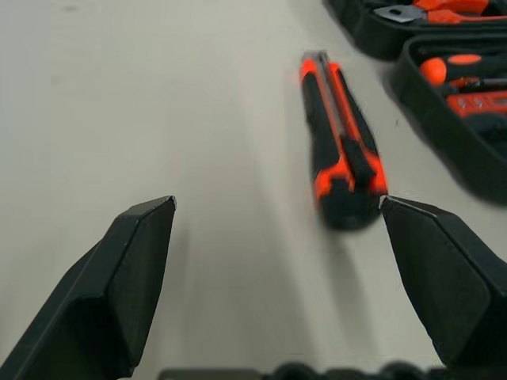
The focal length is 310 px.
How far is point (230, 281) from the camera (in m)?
0.123
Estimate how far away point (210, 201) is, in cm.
14.2
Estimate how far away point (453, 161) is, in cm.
17.3
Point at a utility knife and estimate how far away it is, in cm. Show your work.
Location: (342, 151)
Edges: (311, 143), (372, 136)
Size in the image = sqrt((372 - 311)**2 + (143 - 136)**2) = 61 px
Physical size ~ 3.2 cm
Depth = focal length * physical size / size in the image = 310 * 3.2 / 61 = 16.3 cm
